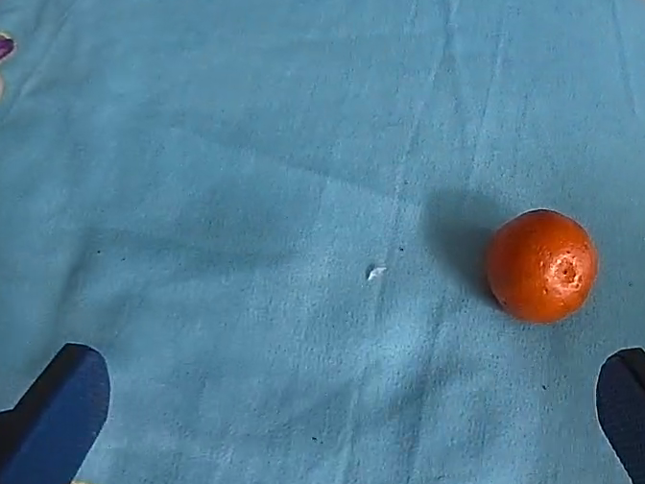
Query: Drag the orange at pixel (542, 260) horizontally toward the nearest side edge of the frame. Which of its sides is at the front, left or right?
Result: right
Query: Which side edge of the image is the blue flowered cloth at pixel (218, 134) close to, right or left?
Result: left
